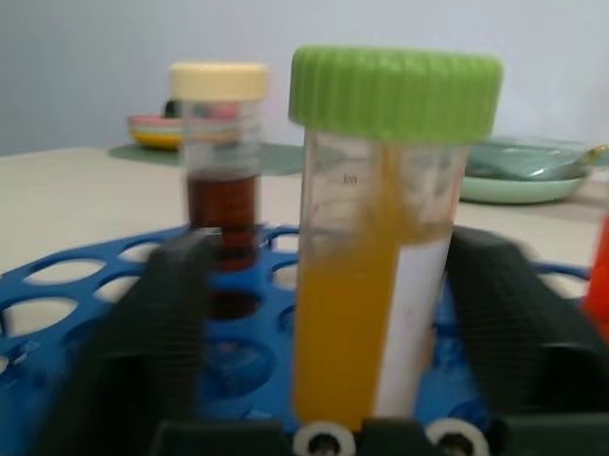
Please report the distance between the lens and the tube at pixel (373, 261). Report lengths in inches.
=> Roughly 3.4 in from the viewpoint.
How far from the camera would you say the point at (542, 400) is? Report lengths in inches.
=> Roughly 2.8 in.
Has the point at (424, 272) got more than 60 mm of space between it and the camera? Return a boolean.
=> True
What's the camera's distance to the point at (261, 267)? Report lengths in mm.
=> The camera is 188 mm from the point at (261, 267).
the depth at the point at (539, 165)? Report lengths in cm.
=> The point at (539, 165) sits about 45.2 cm away.
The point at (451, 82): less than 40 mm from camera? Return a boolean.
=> False
